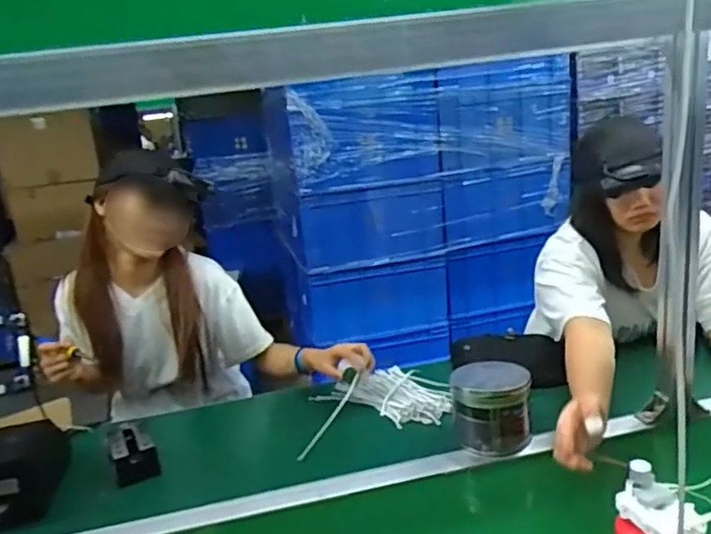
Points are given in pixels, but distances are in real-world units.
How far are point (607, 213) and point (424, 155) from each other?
1007 mm

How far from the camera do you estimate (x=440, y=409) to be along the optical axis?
43.75 inches

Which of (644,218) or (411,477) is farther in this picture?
(644,218)

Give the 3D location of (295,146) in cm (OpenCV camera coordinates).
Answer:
(-20.5, -41.0, 206.4)

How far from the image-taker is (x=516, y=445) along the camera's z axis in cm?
98.6

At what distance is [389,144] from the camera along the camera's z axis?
7.034ft

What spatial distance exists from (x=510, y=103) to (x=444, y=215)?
1.545ft

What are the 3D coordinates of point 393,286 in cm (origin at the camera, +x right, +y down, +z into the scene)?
(13.9, 7.2, 221.6)

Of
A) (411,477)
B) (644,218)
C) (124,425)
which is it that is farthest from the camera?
(644,218)

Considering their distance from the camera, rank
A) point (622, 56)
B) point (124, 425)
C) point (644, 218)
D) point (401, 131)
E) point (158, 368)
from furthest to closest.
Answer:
point (622, 56), point (401, 131), point (158, 368), point (644, 218), point (124, 425)

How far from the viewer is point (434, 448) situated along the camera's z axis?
105.1 centimetres

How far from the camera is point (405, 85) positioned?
2.09m

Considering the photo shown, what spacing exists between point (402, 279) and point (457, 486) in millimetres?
1245

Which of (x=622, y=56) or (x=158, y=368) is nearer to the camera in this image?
(x=158, y=368)

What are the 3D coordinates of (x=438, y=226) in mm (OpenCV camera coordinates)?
(307, -149, 2242)

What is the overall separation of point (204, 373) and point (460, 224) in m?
1.19

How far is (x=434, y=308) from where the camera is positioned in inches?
89.69

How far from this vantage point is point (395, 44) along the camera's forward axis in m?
0.34

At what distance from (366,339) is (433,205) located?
557 millimetres

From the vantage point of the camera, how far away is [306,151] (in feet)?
6.81

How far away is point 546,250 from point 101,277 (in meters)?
1.01

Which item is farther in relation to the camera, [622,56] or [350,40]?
[622,56]

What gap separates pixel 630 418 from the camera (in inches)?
40.48
